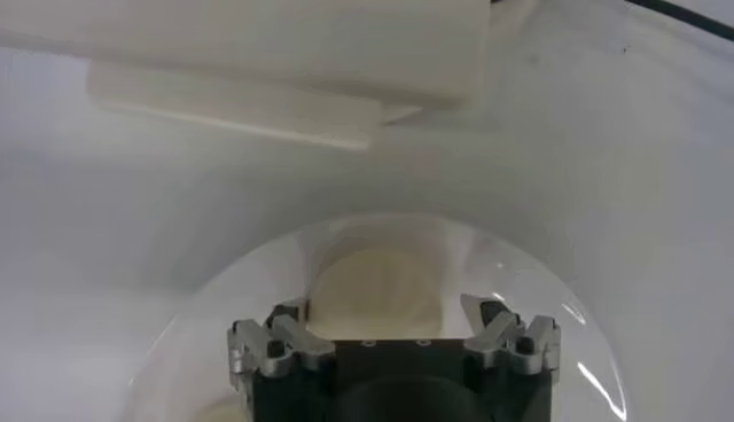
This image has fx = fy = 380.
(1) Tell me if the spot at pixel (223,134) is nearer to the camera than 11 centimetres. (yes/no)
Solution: no
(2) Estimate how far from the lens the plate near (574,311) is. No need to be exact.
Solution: 25 centimetres
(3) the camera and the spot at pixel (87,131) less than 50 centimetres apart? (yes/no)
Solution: yes
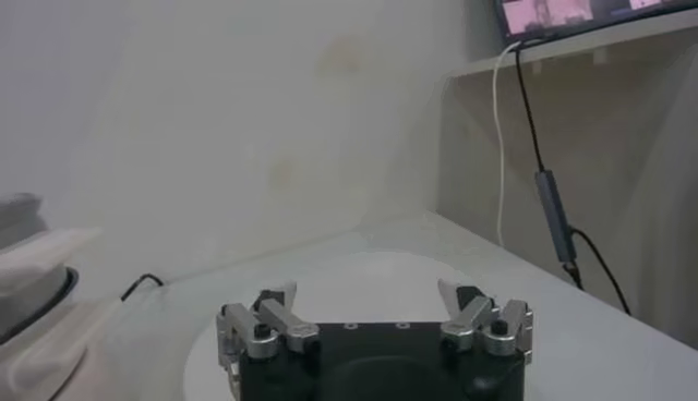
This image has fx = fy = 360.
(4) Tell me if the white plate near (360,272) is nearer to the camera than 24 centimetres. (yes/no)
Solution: no
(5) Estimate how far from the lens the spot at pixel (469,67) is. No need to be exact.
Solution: 64 centimetres
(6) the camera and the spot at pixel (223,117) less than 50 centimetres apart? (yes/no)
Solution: no
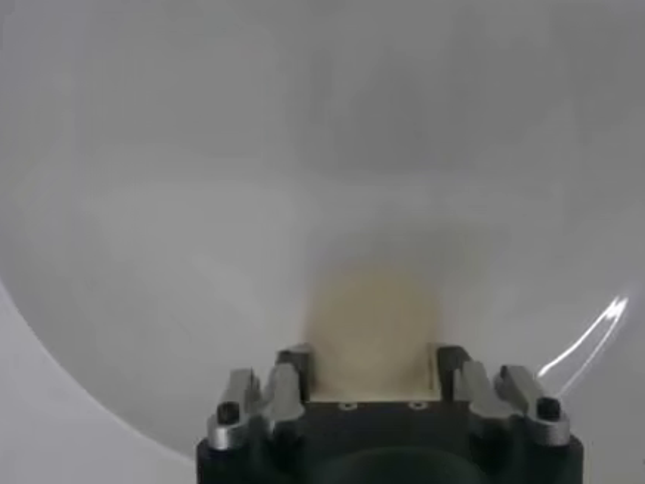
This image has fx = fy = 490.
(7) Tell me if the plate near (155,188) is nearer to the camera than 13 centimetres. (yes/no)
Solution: no
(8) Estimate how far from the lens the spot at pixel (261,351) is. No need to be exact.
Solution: 25 centimetres
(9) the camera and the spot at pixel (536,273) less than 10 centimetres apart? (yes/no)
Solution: no
